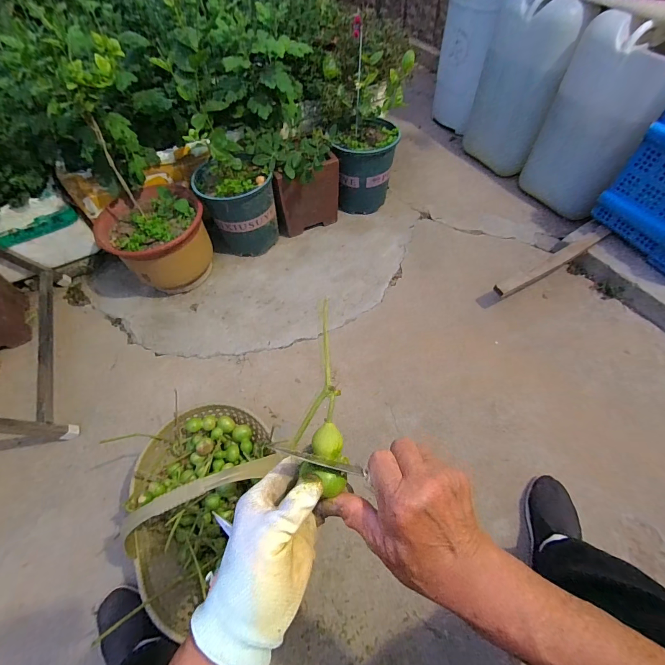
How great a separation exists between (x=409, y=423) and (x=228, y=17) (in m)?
1.156

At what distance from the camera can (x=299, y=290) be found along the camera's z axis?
3.470ft

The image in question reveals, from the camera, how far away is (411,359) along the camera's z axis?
92.8 centimetres

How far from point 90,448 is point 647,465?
1.310 metres

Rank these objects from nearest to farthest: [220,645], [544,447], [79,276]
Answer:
[220,645]
[544,447]
[79,276]

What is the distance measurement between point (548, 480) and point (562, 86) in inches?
44.43

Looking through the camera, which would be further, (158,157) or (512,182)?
(512,182)

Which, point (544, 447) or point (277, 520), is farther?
point (544, 447)

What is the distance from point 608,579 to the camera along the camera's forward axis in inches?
16.59

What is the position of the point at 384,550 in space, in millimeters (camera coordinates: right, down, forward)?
(42, 174, 266)

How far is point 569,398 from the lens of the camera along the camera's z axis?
833mm

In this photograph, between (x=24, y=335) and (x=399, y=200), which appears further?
(x=399, y=200)

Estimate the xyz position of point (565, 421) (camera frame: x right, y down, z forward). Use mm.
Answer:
(560, 214, 797)

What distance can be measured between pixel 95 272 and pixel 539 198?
5.186ft

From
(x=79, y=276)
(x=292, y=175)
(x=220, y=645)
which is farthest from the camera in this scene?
(x=79, y=276)

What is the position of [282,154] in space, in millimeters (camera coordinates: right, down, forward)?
(-150, -535, 998)

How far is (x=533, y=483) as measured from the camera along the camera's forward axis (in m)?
0.722

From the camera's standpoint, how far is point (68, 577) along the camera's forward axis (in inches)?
27.28

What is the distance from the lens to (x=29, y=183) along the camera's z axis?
2.927ft

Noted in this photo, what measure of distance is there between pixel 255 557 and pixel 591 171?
1286mm

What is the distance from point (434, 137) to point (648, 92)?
2.570ft

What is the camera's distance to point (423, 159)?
140.9 cm

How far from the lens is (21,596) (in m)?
0.677
